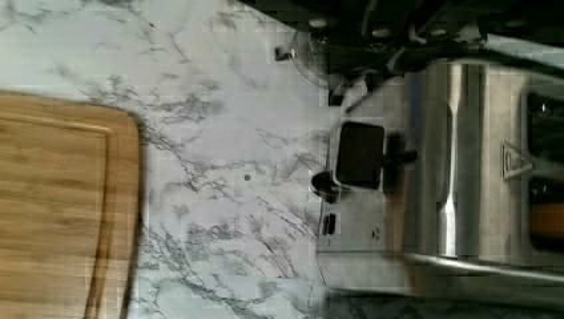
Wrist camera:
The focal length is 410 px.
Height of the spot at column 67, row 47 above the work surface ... 0.0 in
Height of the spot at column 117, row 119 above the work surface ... 0.8 in
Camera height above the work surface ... 14.6 in
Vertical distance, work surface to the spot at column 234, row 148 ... 0.0 in
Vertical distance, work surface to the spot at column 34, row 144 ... 0.8 in
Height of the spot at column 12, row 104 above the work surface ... 0.8 in
